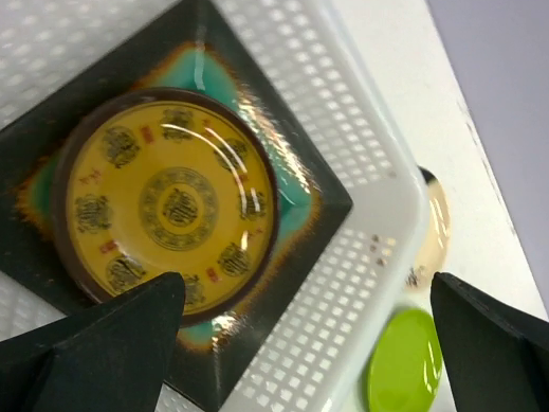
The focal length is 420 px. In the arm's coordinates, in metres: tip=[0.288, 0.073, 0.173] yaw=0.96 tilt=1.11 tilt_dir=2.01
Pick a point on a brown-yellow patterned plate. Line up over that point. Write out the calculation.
Brown-yellow patterned plate: at (168, 206)
Spot straight below the gripper: (148, 263)
Offset right in the image ≈ 0.013 m
Offset up in the image ≈ 0.036 m
Image right, in the arm's axes = (cos(yaw), sin(yaw)) = (cos(0.96), sin(0.96)) = (0.574, 0.819)
Image up, in the arm's axes = (-sin(yaw), cos(yaw)) = (-0.819, 0.574)
Move = offset right × image right + offset up × image up = 0.013 × (0.574, 0.819) + 0.036 × (-0.819, 0.574) = (-0.022, 0.031) m
Goal = tip + move = (0.288, 0.073) + (-0.022, 0.031) = (0.266, 0.104) m
Distance to move = √((-0.022)² + 0.031²) = 0.038 m
Lined up already (within 0.02 m)? 0.038 ≥ 0.02, so no
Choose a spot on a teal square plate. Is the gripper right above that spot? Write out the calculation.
Teal square plate: at (298, 203)
Spot straight below the gripper: (148, 263)
Offset right in the image ≈ 0.121 m
Offset up in the image ≈ 0.043 m
Image right, in the arm's axes = (cos(yaw), sin(yaw)) = (cos(0.96), sin(0.96)) = (0.574, 0.819)
Image up, in the arm's axes = (-sin(yaw), cos(yaw)) = (-0.819, 0.574)
Move = offset right × image right + offset up × image up = 0.121 × (0.574, 0.819) + 0.043 × (-0.819, 0.574) = (0.034, 0.124) m
Goal = tip + move = (0.288, 0.073) + (0.034, 0.124) = (0.322, 0.197) m
Distance to move = √(0.034² + 0.124²) = 0.129 m
Lined up (within 0.02 m)? 0.129 ≥ 0.02, so no
